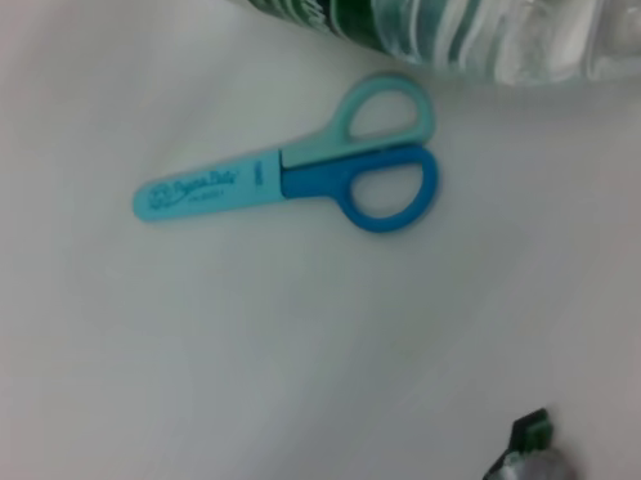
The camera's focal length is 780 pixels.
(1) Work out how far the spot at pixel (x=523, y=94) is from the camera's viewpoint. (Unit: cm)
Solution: 23.9 cm.
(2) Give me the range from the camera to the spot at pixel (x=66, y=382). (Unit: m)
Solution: Roughly 0.304 m.
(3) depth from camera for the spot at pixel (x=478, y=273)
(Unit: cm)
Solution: Close to 23.5 cm.
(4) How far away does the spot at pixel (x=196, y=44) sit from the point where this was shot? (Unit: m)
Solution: Roughly 0.304 m.
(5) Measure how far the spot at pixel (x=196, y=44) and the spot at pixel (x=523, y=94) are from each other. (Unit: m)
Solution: I get 0.132 m.
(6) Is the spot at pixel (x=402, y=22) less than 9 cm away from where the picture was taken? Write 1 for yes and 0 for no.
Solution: 0
